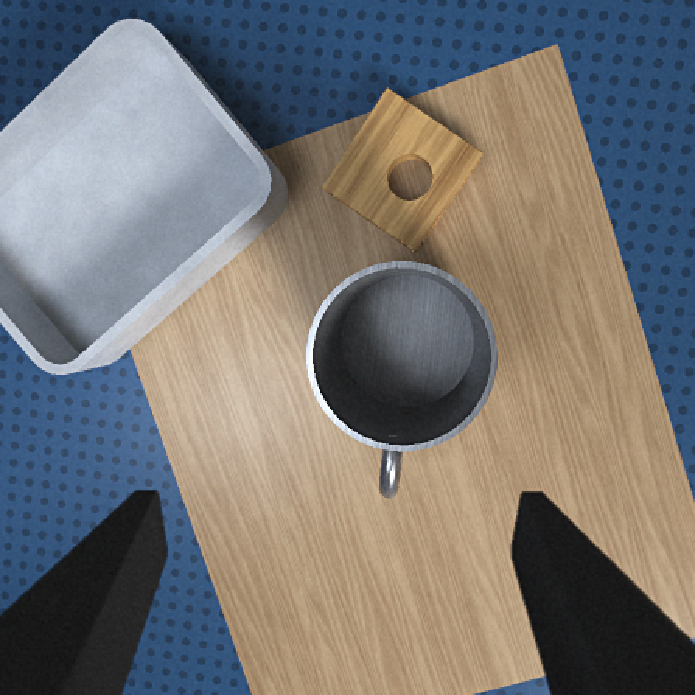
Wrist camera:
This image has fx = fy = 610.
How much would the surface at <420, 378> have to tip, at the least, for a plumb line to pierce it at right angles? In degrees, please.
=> 0 deg.
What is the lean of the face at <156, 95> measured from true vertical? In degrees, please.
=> 90 deg.
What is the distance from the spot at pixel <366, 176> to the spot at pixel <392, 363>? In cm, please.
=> 11.5 centimetres.
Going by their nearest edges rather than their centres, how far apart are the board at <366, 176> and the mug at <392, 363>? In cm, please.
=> 1.0 centimetres.
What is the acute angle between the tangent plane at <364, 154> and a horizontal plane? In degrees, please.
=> 0 deg.
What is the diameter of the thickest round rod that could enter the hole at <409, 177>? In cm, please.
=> 2.7 centimetres.
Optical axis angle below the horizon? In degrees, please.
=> 81 deg.
